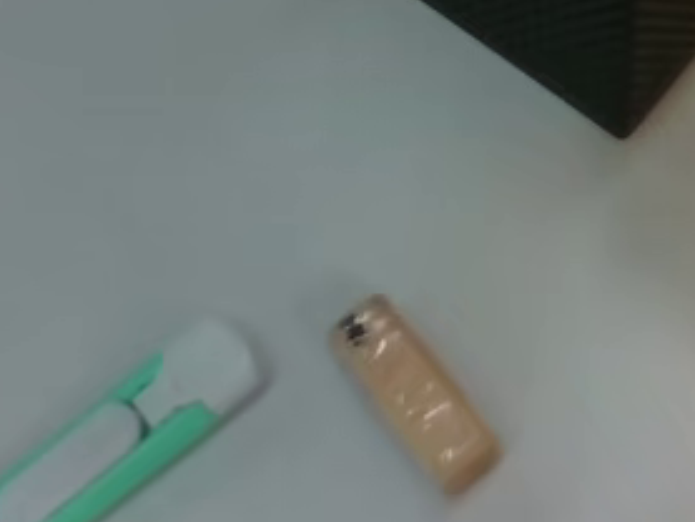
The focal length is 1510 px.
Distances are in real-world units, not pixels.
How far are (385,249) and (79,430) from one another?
0.206 feet

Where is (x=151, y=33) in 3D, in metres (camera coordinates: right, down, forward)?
(-0.038, -0.044, 0.297)

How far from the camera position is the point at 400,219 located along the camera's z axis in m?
0.278

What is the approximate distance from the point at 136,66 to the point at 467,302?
81mm

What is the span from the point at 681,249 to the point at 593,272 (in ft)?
0.053

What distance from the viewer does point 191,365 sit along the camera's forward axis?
0.276 meters

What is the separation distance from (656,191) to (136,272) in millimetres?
96

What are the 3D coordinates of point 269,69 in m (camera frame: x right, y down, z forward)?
(-0.015, -0.037, 0.291)

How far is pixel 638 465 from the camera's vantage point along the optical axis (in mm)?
258

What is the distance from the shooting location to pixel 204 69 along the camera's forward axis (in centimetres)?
29.3

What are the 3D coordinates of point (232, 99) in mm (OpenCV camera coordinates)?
(-22, -31, 290)

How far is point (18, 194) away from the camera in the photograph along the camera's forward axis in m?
0.291

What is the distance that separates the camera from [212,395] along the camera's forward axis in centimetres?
27.3

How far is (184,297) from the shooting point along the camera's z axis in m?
0.280

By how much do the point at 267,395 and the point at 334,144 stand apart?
0.049 m

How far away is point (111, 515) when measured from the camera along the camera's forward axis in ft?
0.883

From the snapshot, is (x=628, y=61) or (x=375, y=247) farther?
(x=375, y=247)

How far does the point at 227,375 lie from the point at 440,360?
3.8 cm

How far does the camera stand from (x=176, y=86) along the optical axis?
293 mm

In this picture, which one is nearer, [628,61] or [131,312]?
[628,61]
